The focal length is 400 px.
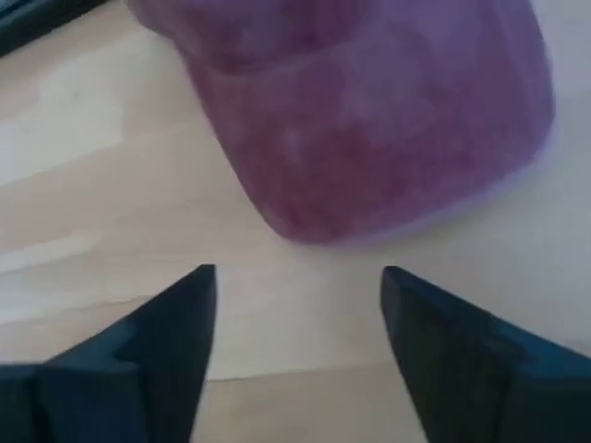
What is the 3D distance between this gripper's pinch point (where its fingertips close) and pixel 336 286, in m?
0.077

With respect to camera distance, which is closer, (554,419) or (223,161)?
(554,419)

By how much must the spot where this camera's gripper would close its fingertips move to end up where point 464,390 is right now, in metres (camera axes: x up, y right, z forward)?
(-0.013, 0.028, -0.035)

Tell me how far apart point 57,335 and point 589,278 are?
0.887 ft

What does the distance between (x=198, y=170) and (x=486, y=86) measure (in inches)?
5.55

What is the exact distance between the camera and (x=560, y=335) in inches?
6.13

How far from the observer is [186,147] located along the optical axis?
22.0 cm

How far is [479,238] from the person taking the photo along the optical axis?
0.552 feet

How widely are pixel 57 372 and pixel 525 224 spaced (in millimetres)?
171

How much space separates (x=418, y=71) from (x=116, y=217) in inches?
7.08

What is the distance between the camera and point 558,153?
0.535 ft

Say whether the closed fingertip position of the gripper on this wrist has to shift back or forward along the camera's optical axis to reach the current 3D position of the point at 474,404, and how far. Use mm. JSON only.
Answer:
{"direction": "back", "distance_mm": 37}

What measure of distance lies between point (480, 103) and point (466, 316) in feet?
0.292

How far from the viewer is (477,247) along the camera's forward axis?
16.8 centimetres

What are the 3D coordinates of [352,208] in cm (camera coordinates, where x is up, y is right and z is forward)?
(0.5, 2.1, 15.3)

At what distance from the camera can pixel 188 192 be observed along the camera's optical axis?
0.706 feet

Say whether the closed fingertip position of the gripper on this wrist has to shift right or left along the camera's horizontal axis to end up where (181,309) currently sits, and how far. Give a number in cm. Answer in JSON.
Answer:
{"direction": "left", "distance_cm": 2.4}

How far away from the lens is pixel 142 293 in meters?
0.217

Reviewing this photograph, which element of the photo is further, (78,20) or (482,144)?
(78,20)

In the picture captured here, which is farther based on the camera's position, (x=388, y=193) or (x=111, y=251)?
(x=111, y=251)

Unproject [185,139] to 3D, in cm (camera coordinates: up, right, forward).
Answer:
(4.6, -6.2, 22.1)

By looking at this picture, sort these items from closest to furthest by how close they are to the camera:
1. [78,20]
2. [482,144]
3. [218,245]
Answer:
[482,144] → [218,245] → [78,20]

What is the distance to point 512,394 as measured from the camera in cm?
6.3

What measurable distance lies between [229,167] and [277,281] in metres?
0.065

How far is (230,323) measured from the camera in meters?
0.198

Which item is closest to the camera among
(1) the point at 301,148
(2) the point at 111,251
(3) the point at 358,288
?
(1) the point at 301,148

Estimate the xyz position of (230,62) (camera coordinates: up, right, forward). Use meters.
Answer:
(0.068, -0.028, 0.169)
